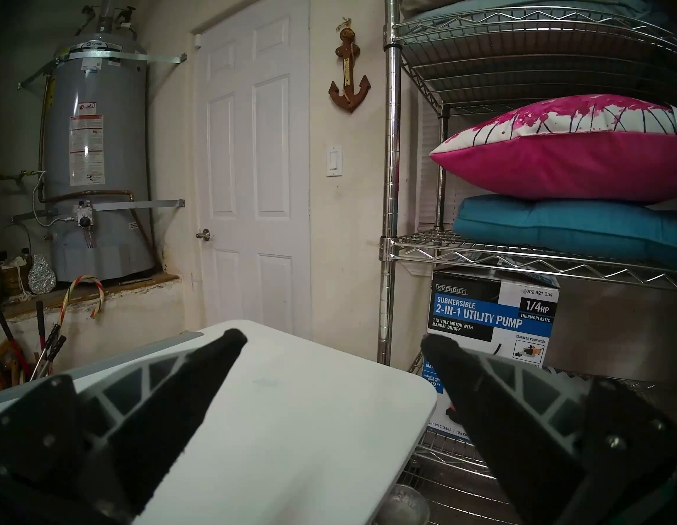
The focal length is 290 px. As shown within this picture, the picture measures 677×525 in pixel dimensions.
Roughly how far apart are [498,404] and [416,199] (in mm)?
970

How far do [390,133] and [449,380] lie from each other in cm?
44.4

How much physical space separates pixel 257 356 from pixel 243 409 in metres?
0.14

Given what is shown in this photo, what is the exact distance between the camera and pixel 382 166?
993 mm

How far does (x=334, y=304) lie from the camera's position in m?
1.19

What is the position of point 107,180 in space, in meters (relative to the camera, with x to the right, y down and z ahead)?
(-1.240, -0.445, 1.359)

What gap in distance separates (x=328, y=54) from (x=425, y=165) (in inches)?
22.86

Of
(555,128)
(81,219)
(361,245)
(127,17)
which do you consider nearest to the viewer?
(555,128)

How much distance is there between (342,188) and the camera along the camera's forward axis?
3.560ft

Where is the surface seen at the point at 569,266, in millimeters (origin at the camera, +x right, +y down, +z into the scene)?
(344, 5, 389)

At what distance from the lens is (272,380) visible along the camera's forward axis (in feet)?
1.36

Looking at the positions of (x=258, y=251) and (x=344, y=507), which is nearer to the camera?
(x=344, y=507)

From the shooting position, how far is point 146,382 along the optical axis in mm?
68

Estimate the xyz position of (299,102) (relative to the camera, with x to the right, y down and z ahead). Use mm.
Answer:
(-157, -654, 1129)

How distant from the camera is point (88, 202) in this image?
50.09 inches

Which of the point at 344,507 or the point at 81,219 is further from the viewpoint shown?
the point at 81,219

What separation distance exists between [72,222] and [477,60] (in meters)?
1.82

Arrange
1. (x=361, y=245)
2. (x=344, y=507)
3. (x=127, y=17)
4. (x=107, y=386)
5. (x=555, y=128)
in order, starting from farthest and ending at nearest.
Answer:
(x=127, y=17) > (x=361, y=245) > (x=555, y=128) > (x=344, y=507) > (x=107, y=386)

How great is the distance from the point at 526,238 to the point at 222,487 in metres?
0.54

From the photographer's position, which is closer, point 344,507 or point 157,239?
point 344,507

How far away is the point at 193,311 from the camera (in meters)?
1.70

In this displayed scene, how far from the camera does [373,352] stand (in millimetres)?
1135

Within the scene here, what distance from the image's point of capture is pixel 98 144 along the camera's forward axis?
50.91 inches
